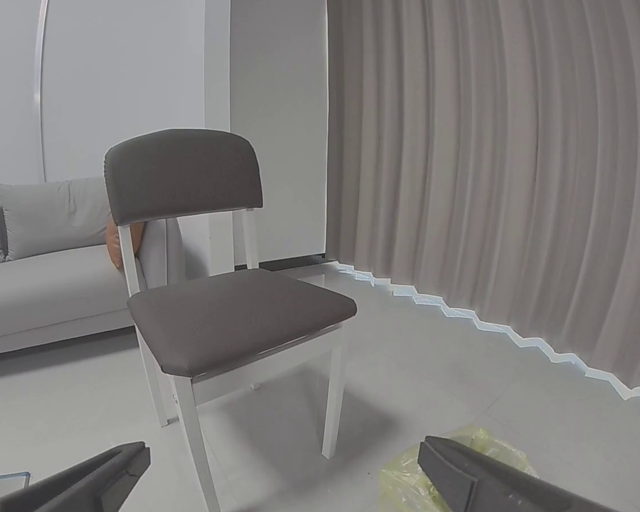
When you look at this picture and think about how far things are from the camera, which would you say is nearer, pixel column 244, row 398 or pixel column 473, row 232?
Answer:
pixel column 244, row 398
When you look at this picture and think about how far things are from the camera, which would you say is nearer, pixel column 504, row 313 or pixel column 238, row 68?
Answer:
pixel column 504, row 313
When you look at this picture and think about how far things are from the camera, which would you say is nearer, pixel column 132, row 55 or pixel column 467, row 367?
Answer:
pixel column 467, row 367
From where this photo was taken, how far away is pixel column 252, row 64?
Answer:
approximately 1.90 m
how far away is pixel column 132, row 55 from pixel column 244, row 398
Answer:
approximately 2.03 m
